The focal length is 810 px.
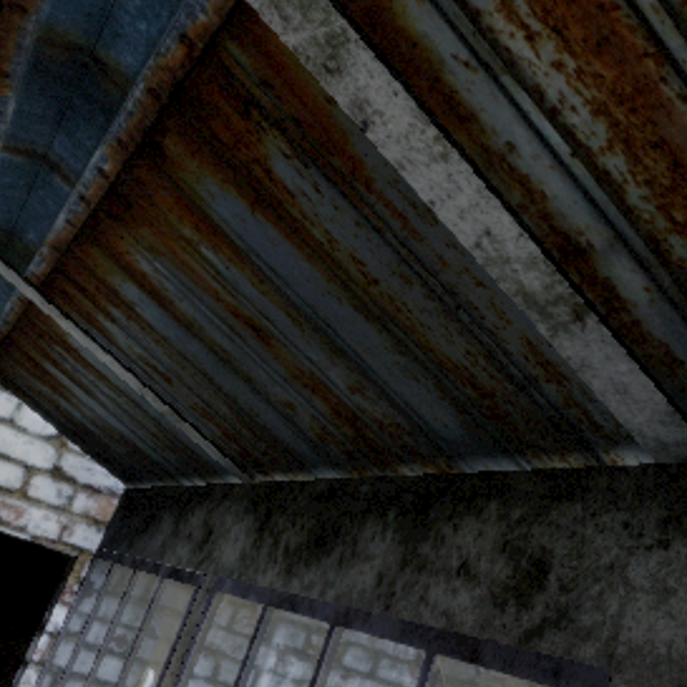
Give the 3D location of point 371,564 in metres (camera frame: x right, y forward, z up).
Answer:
(0.13, 3.19, -0.88)

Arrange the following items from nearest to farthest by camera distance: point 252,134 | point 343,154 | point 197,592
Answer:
point 343,154
point 252,134
point 197,592

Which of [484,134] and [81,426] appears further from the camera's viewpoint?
[81,426]

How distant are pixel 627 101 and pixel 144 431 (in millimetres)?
4577

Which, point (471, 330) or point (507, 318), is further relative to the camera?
point (471, 330)

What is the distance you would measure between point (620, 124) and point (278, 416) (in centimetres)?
253

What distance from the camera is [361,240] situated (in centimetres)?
223

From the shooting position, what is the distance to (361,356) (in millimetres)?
2760

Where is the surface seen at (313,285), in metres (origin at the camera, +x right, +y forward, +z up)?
(-0.08, 2.59, 0.18)

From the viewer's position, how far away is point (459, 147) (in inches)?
67.8

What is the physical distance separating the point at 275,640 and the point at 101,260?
550 cm

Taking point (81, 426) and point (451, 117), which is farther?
point (81, 426)

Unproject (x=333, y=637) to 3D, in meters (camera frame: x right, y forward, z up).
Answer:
(-0.02, 3.20, -1.17)

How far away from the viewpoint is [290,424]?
3.69 metres

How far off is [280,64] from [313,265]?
2.38 feet

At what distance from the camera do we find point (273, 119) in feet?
6.78

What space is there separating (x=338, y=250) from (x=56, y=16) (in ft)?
3.08

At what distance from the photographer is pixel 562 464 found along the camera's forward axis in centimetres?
248

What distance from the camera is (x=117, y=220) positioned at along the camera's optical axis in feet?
10.3

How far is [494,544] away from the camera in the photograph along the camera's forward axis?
2.58m

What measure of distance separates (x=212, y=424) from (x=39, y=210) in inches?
57.0

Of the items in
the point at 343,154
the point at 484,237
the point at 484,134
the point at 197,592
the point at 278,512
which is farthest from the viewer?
the point at 197,592

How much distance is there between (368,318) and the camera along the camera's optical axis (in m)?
2.53
